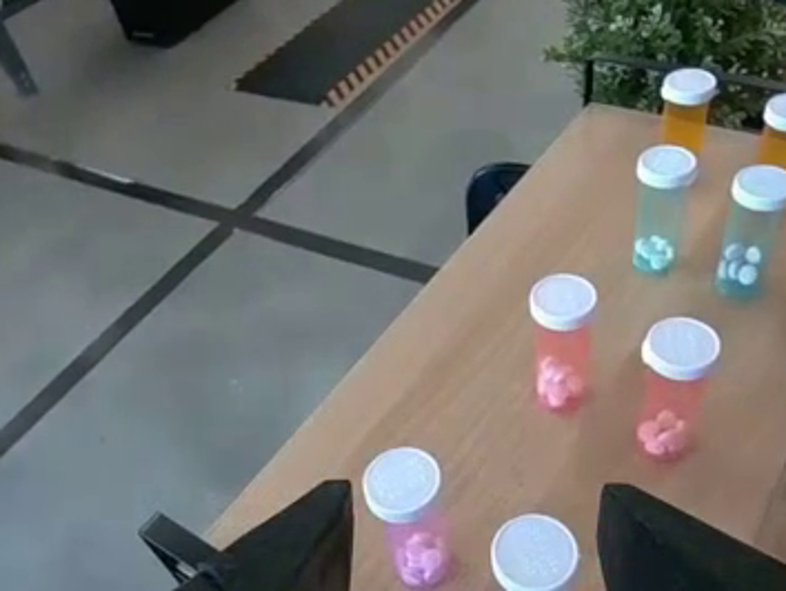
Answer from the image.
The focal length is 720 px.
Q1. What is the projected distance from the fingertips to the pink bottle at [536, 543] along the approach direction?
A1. Around 9.5 centimeters.

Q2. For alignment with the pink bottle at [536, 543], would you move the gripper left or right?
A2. Right.

